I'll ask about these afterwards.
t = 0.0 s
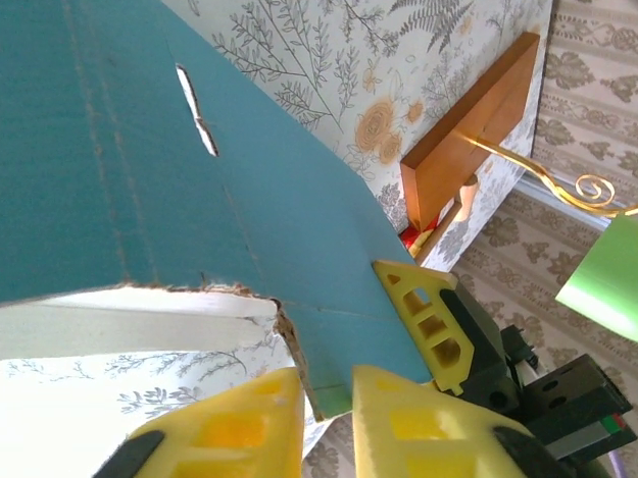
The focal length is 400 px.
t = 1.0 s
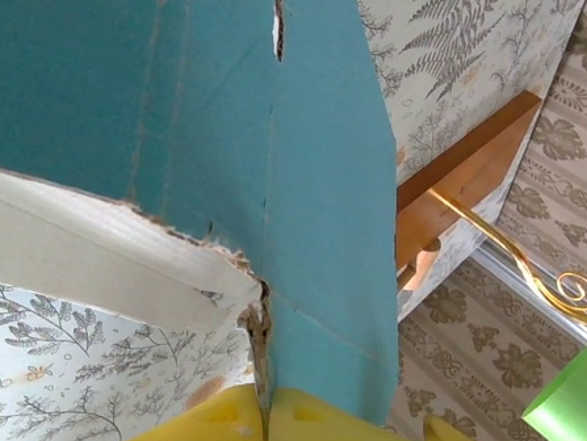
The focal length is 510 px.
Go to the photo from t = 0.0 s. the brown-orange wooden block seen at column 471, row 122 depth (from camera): 40.5 cm
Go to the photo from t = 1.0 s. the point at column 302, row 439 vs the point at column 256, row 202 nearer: the point at column 302, row 439
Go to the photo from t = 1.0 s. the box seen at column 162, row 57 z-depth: 7.7 cm
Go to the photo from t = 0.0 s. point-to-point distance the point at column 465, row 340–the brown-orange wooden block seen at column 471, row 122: 31.7 cm
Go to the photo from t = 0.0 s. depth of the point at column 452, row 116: 39.1 cm
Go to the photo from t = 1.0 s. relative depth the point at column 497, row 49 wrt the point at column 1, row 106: 32.4 cm
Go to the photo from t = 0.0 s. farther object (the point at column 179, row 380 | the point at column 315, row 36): the point at column 179, row 380
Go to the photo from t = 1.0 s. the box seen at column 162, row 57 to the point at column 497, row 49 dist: 36.1 cm
